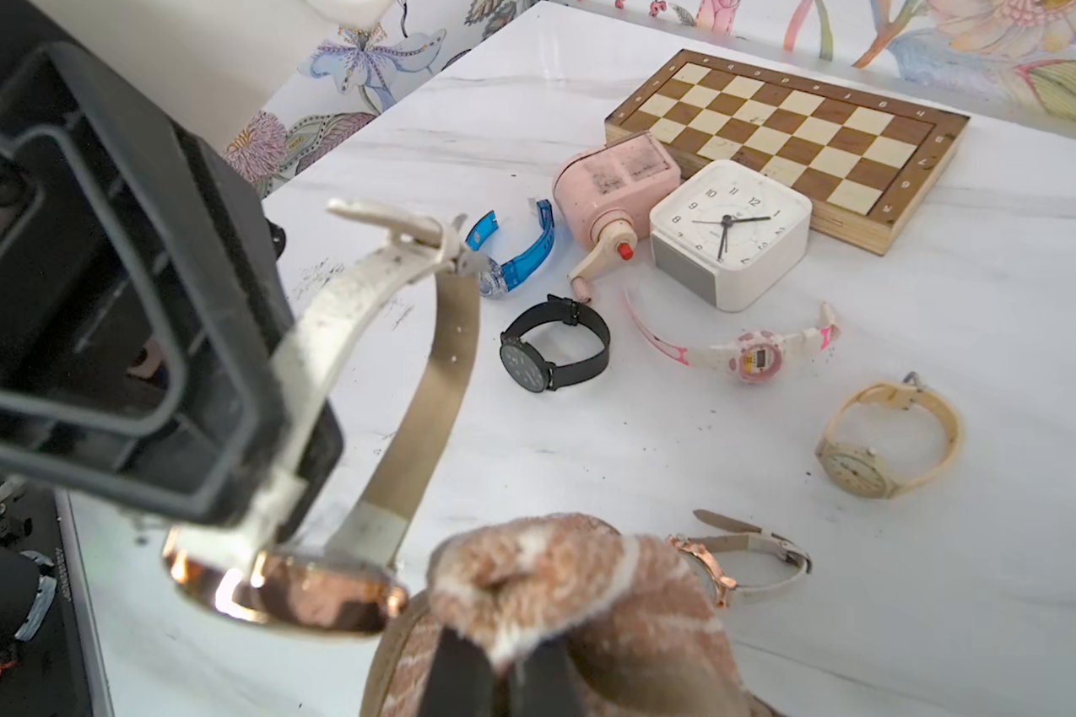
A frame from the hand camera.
Which word wrongly describes where the blue watch is relative to the clock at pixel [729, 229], left or right? Answer: right
Suppose the clock gets nudged to the right in the picture; would it end up more centred? Answer: no
